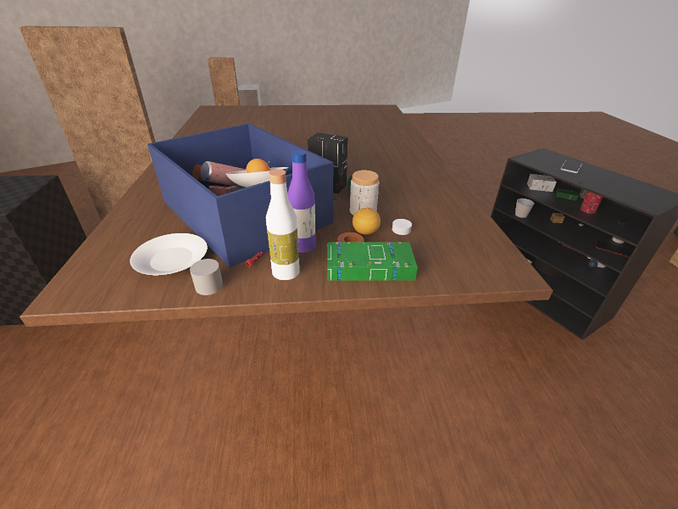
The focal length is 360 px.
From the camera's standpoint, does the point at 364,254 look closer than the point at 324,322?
Yes

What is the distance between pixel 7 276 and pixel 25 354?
0.369 meters

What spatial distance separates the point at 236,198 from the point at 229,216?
42 mm

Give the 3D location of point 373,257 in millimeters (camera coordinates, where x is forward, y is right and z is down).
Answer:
(786, 74, 6)

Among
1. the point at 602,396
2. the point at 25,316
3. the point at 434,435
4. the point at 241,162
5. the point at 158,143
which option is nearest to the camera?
the point at 25,316

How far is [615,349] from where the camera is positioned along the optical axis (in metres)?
1.781

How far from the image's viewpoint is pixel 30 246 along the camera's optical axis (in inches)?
63.86

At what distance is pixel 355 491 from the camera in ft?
4.129

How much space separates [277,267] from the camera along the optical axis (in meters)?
0.761

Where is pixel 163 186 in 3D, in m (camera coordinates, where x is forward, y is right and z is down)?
(0.993, -0.480, -0.186)

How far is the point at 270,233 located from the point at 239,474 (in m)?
1.032

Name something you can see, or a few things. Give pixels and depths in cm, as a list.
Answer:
- jar [364,191]: 94.0 cm
- can [218,173]: 96.8 cm
- plate [168,254]: 84.0 cm
- cylinder [206,276]: 71.0 cm

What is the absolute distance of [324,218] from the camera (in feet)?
3.080

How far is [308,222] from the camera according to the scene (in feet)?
2.679

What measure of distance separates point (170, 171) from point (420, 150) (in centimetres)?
93.4

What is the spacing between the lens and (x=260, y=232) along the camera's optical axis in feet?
2.697

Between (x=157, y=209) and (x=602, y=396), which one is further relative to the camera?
(x=602, y=396)

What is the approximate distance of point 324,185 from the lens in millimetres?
885
